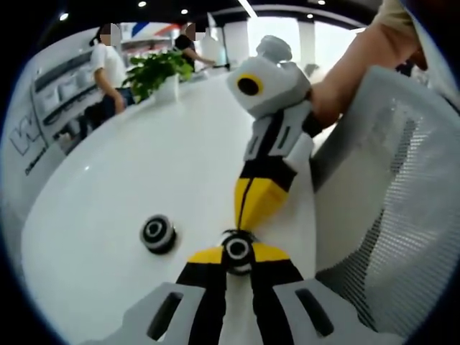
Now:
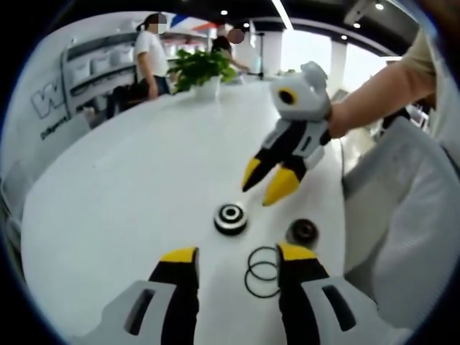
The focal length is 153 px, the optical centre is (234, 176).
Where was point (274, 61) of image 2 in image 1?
[240, 50]
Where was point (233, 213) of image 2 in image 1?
[159, 231]
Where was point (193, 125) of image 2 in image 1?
[147, 133]
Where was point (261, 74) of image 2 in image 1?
[227, 65]
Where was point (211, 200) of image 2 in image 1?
[148, 216]
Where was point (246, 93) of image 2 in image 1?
[208, 87]
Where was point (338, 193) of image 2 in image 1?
[309, 184]
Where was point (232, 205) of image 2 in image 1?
[158, 222]
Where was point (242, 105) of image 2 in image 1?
[200, 100]
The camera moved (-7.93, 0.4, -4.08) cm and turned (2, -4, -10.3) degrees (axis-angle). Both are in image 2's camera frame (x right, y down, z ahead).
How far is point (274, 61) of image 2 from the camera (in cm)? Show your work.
In image 1: (240, 50)
Lens distortion: too large to triangulate
Estimated depth: about 332.3 cm
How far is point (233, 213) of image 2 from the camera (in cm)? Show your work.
In image 1: (159, 231)
Lens distortion: too large to triangulate
Estimated depth: about 18.7 cm
